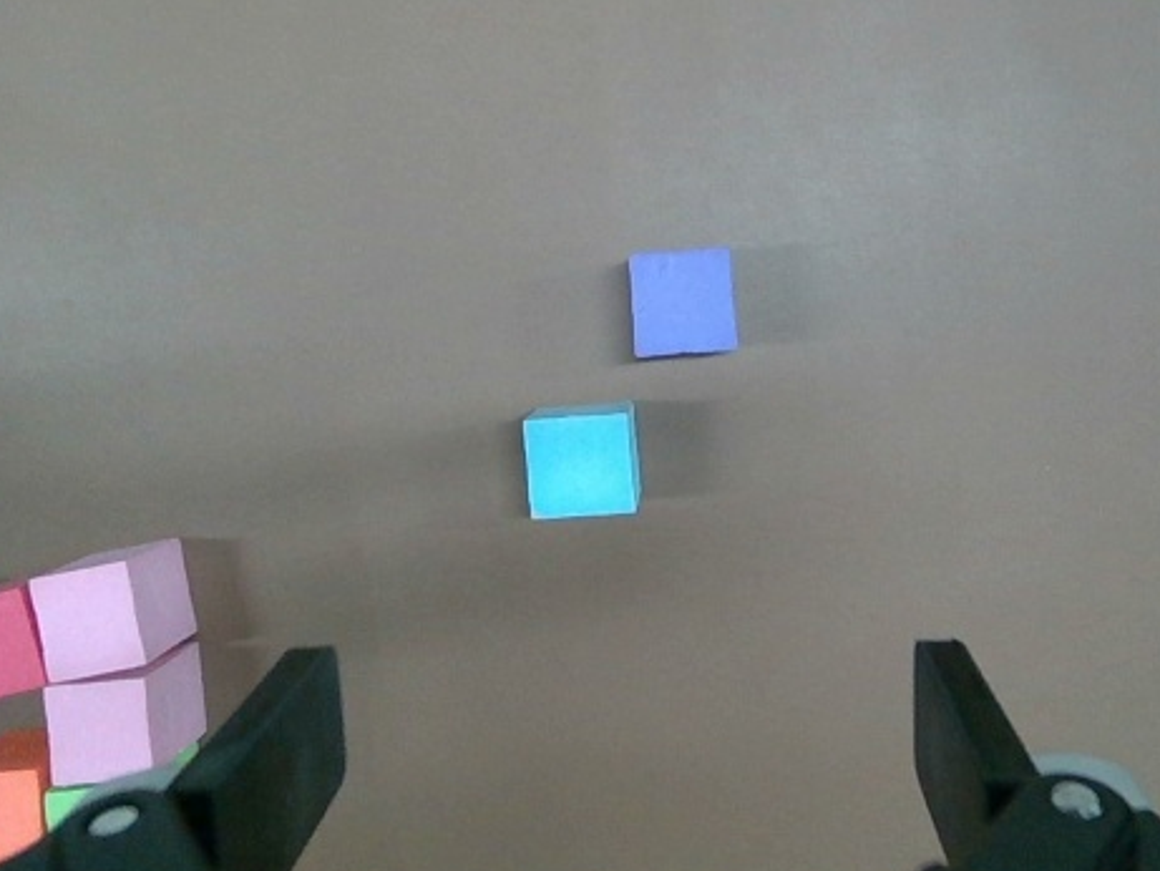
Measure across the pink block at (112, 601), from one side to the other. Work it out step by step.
Real size ~ 6.8 cm
Opposite edges: (103, 555), (126, 669)
Size in pixels = sqrt((126 - 103)**2 + (669 - 555)**2) = 116 px
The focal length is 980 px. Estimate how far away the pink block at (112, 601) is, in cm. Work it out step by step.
Depth = focal length * real size / size in pixels = 980 * 6.8 / 116 = 57.4 cm
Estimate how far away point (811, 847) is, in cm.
62.4
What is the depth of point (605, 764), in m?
0.62
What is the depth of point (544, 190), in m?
0.62
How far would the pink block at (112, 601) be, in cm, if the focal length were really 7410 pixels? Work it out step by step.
Depth = focal length * real size / size in pixels = 7410 * 6.8 / 116 = 434.4 cm
